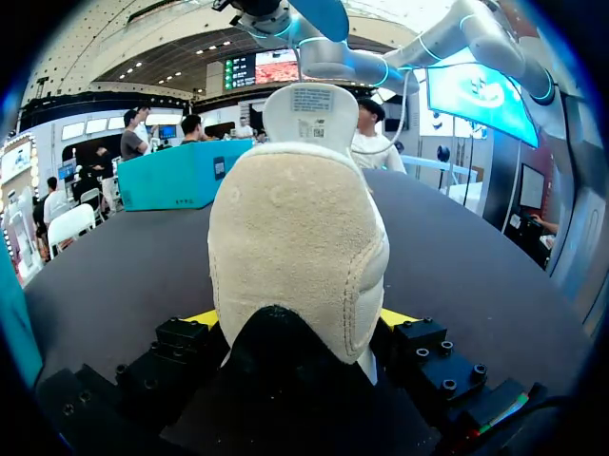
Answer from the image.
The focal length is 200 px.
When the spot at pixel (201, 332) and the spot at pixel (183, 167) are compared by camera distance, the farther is the spot at pixel (183, 167).
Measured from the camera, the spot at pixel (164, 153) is 33.0 centimeters away.
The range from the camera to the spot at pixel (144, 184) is 36.7 centimeters.
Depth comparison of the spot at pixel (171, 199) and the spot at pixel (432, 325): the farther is the spot at pixel (171, 199).
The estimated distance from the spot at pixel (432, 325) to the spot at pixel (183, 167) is 44.4 centimeters.
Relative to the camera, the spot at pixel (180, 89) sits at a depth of 521.9 centimeters.
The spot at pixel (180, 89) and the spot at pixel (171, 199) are 855.3 centimeters apart.
